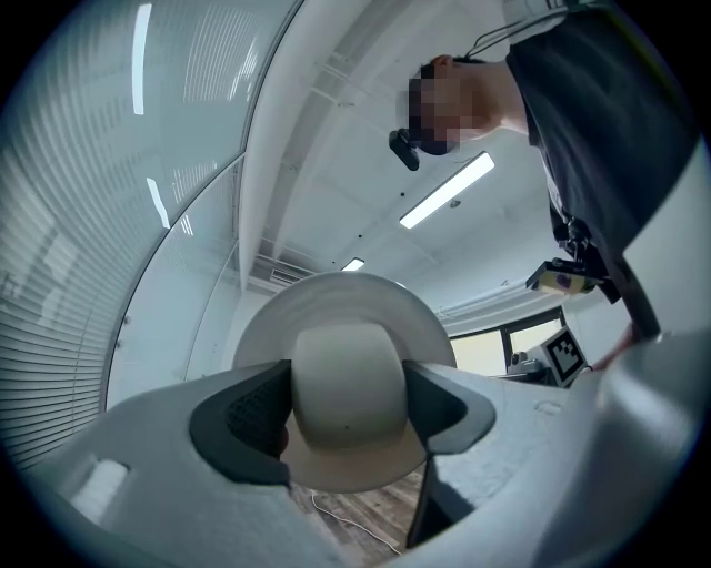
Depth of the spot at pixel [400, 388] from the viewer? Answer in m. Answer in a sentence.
The camera is 0.09 metres from the spot at pixel [400, 388].
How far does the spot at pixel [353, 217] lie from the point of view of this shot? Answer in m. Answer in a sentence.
I'd say 2.69 metres.
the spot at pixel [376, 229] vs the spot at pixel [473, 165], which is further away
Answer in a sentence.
My answer is the spot at pixel [376, 229].
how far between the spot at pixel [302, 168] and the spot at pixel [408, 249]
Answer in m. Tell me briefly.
Looks like 2.28 metres.
